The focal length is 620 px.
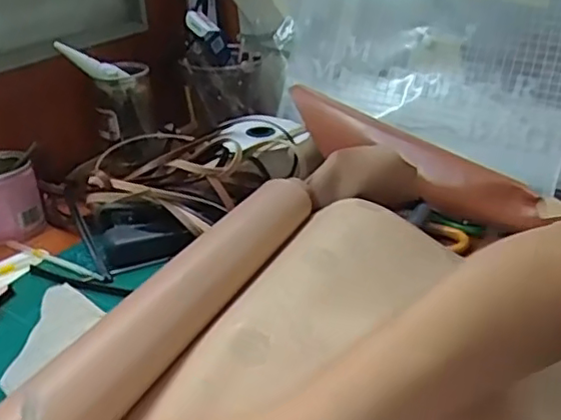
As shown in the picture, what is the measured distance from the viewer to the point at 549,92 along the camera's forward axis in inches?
24.62

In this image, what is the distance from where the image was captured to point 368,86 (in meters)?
0.692

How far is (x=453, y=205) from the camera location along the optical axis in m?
0.558

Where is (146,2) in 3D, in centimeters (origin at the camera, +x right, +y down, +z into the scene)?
(-16.3, -25.4, 76.2)

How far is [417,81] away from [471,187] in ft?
0.616

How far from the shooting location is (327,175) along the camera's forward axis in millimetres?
582

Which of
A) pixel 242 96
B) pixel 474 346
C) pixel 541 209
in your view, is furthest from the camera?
pixel 242 96

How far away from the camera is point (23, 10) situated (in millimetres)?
650

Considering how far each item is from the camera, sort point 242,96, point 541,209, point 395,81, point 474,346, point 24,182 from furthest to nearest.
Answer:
point 242,96 > point 395,81 > point 24,182 > point 541,209 > point 474,346

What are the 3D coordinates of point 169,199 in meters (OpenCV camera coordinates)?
(-0.100, -0.010, 0.566)

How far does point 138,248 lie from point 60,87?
0.249m

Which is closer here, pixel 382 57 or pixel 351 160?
pixel 351 160

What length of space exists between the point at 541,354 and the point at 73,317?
33.6cm

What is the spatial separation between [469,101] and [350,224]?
0.771 ft

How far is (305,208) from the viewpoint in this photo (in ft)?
1.837

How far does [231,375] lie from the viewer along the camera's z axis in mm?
387

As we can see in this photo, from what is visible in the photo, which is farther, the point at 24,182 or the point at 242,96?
the point at 242,96

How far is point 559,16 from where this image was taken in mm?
618

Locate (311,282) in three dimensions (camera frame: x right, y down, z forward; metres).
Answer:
(0.022, 0.053, 0.449)

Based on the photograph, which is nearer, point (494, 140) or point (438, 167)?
point (438, 167)

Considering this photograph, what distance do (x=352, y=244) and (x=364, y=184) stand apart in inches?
4.05

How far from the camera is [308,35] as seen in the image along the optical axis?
0.742 m

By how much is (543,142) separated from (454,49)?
0.140m
